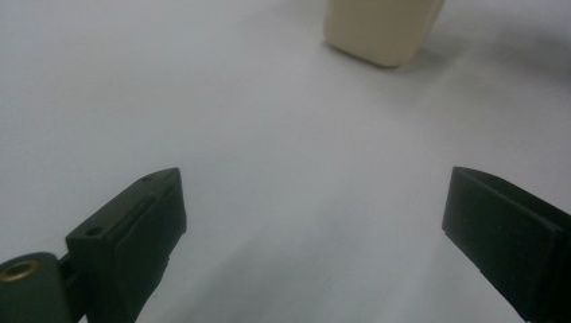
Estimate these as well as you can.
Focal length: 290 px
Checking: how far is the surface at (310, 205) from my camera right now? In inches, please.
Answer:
The camera is 6.0 in from the surface at (310, 205).
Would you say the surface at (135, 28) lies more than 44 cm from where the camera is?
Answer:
No
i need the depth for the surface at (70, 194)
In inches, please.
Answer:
Approximately 5.7 in.
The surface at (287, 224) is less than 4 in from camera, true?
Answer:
No
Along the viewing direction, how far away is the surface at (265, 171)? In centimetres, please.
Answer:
I'd estimate 16.5 cm.
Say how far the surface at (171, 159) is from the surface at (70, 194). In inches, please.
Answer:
That's roughly 2.0 in.
